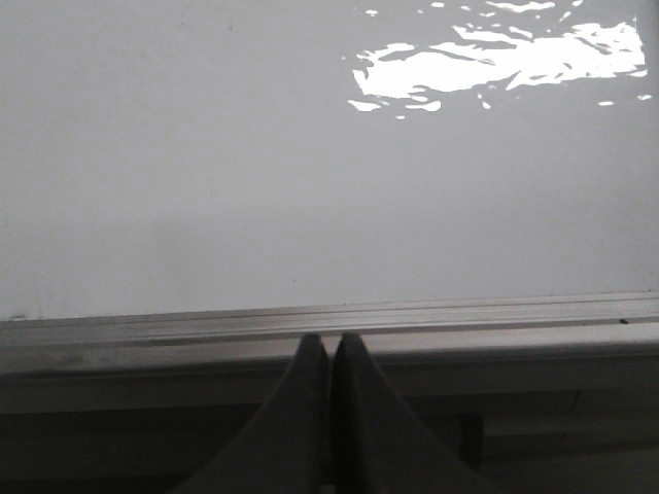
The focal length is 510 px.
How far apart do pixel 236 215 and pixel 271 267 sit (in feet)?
0.078

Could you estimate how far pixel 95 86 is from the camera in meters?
0.203

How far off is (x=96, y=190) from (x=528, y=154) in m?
0.164

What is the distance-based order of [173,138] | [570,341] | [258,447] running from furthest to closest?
[173,138]
[570,341]
[258,447]

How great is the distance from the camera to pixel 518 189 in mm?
189

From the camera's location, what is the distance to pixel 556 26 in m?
0.199

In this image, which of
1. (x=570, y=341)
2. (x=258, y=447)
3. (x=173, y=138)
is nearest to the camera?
(x=258, y=447)

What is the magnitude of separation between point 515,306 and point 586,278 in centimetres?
2.7

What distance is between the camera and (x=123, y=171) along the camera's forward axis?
19.7cm

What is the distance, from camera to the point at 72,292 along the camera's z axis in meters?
0.189

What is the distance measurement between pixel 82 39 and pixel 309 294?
0.137 metres

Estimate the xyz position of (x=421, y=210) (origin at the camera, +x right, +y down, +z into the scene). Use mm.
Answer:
(34, -6, 189)

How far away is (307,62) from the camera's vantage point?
0.201 metres

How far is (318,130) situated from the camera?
7.71 inches

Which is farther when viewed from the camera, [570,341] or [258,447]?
[570,341]

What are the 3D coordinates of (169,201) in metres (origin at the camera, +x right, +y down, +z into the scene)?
(-0.061, -0.010, 0.194)

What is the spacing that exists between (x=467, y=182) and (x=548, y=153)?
32mm

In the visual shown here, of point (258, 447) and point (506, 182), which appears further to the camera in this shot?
point (506, 182)

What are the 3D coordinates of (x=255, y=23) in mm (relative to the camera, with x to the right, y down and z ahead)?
(-30, -82, 205)

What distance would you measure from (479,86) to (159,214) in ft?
0.433

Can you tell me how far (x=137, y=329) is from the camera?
186 mm

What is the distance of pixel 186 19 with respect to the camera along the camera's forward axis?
0.676ft

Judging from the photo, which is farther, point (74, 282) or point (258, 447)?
point (74, 282)
